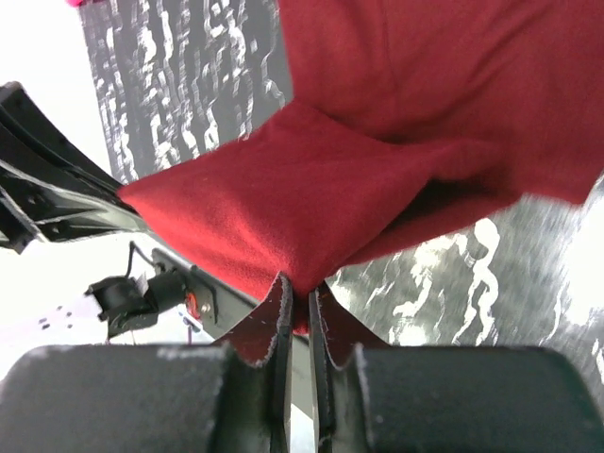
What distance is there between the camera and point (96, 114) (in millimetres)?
705

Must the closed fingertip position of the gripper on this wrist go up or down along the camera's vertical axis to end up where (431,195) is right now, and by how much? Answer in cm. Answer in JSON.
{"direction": "up", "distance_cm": 4.1}

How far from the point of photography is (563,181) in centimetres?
21.2

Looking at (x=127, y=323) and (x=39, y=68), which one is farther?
(x=39, y=68)

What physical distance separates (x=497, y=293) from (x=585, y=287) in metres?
0.055

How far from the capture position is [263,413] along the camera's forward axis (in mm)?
59

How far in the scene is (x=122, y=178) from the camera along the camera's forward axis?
712mm

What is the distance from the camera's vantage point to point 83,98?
69.5 centimetres

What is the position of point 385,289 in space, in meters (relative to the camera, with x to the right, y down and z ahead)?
(0.074, 0.055, 0.345)

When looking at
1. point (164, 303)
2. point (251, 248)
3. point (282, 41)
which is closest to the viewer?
point (251, 248)

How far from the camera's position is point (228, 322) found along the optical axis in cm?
58.0

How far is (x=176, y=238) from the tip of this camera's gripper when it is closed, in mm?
93

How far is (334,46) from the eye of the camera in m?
0.281

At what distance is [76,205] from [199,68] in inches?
9.89

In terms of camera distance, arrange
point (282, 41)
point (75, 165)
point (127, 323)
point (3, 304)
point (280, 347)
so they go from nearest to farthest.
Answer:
point (280, 347) → point (75, 165) → point (282, 41) → point (127, 323) → point (3, 304)

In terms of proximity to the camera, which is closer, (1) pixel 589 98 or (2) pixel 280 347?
(2) pixel 280 347

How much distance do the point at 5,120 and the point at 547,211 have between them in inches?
13.69

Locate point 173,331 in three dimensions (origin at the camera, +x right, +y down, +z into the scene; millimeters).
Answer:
(-279, 213, 773)

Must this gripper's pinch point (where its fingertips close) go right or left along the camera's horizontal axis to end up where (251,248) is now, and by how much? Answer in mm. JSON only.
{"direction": "left", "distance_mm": 23}

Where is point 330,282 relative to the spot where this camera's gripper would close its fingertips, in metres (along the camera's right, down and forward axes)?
(0.028, 0.036, 0.246)

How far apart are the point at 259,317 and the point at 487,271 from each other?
0.755 feet

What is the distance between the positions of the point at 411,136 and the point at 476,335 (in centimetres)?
16.6

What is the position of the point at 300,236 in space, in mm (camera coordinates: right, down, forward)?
(-2, 2, 153)

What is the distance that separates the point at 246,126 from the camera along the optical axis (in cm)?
41.2

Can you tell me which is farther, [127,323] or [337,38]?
[127,323]

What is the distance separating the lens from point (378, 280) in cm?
34.7

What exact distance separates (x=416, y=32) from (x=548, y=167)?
0.119 m
